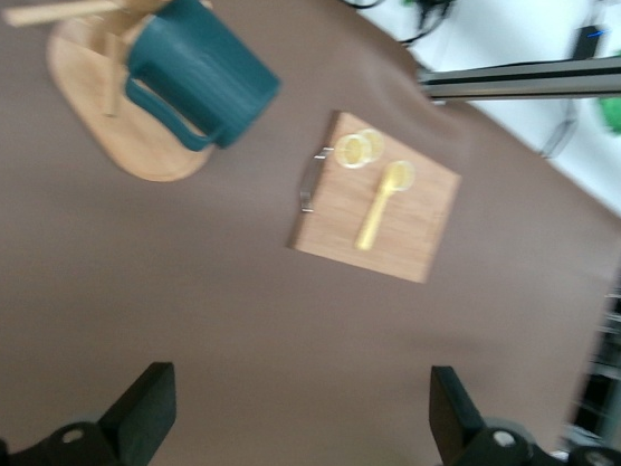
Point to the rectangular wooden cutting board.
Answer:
(x=411, y=238)
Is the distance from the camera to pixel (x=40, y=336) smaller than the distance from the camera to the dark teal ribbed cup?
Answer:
No.
